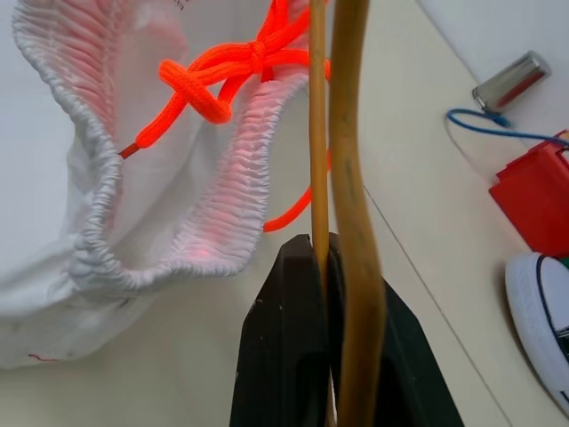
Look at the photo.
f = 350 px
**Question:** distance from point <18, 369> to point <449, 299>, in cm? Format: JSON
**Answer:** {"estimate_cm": 27.7}

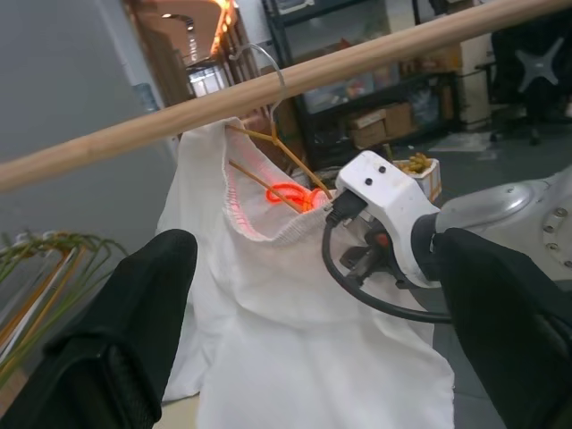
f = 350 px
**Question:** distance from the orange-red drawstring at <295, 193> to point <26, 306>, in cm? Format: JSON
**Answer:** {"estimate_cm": 31.6}

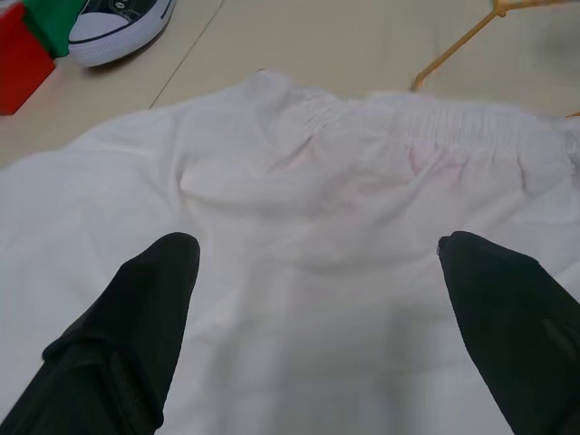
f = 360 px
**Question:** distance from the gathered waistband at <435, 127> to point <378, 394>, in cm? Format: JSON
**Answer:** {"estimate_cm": 17.7}

